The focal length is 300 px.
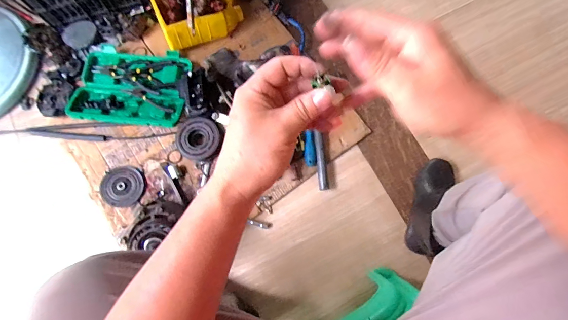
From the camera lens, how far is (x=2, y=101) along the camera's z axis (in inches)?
35.93

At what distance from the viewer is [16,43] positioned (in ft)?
3.16

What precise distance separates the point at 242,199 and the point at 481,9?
1077 mm

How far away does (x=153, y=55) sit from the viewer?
36.43 inches

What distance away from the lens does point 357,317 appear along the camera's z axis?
530mm

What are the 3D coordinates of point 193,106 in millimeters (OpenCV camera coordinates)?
(-234, -139, 791)

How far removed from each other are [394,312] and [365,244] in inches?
9.63

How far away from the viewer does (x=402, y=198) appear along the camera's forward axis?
78.5cm

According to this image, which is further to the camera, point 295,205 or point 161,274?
point 295,205

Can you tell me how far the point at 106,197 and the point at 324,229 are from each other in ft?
1.86

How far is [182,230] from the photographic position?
0.25 meters

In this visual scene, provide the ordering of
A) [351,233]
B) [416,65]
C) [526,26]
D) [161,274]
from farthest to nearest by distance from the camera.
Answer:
[526,26], [351,233], [161,274], [416,65]

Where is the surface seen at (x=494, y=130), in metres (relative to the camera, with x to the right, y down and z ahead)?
(0.148, -0.021, 0.212)

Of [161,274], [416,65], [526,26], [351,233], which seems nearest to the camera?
[416,65]

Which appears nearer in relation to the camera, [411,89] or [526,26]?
[411,89]

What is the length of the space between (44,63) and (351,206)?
3.258 ft

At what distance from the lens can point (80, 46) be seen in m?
0.93

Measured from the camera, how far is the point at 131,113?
0.85 meters

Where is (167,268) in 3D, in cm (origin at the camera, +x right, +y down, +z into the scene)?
(-9.2, 8.6, 24.3)

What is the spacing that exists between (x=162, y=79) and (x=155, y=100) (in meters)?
0.07

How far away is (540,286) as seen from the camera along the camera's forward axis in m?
0.31

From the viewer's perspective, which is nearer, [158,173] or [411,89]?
[411,89]

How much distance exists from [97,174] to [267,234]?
49.0 centimetres
